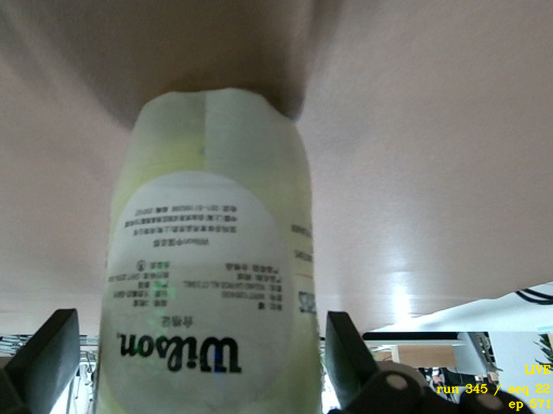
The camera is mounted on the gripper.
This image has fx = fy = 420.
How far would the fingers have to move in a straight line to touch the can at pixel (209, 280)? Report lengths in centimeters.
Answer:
Roughly 6 cm.
